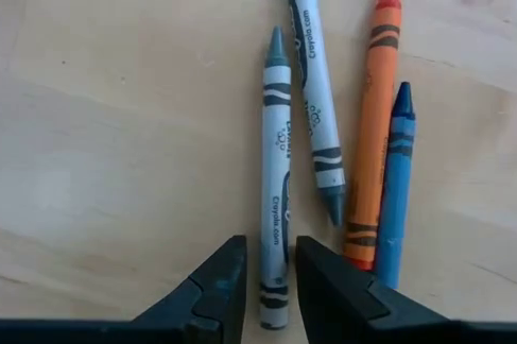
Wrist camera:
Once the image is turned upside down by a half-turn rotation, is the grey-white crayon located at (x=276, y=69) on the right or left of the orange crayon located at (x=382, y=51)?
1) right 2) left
1

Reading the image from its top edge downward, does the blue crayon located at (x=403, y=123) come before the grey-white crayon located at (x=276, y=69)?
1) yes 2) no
2

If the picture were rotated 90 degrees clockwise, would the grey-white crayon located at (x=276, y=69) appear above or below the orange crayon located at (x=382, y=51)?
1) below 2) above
2

